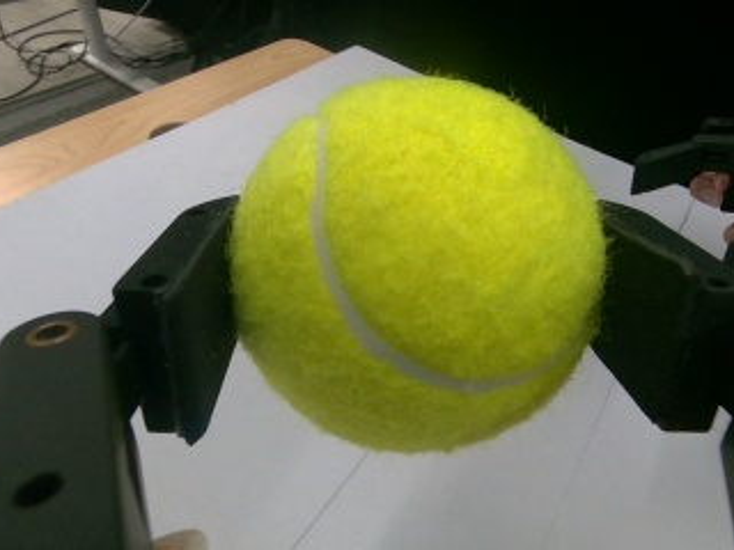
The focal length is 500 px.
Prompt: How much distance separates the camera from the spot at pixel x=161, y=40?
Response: Close to 80.0 inches.

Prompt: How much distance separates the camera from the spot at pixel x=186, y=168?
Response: Close to 15.6 inches.

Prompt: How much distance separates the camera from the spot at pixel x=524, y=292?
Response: Close to 2.8 inches.

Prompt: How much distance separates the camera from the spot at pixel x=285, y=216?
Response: Close to 3.0 inches.

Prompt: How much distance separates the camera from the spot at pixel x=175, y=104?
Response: Close to 19.6 inches.

